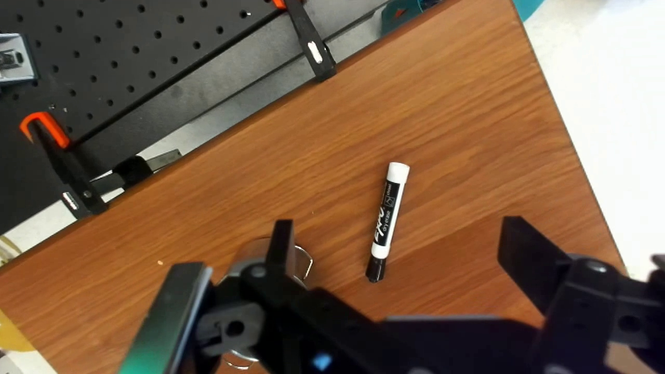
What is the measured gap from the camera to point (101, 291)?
0.408 metres

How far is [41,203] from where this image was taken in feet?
1.343

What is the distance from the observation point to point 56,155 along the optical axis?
1.221 feet

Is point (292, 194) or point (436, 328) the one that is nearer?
point (436, 328)

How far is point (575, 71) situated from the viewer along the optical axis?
82.8 centimetres

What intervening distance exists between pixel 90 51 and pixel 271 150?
0.634ft

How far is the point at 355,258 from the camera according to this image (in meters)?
0.389

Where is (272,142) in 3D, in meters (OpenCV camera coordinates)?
(-0.056, -0.043, 0.359)

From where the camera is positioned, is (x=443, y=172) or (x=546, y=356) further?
(x=443, y=172)

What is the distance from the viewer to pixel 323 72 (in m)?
0.332

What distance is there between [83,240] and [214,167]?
6.40 inches

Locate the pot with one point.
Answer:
(261,247)

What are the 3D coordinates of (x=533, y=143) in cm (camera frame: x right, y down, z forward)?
(18.5, -4.1, 35.1)

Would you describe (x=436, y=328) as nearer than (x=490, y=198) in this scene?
Yes

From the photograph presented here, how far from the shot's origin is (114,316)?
0.415 meters

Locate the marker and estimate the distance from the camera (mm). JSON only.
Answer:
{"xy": [387, 213], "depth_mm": 362}

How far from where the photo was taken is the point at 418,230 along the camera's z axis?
0.378 m

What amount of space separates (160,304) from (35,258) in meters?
0.408

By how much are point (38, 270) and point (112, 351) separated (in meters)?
0.118
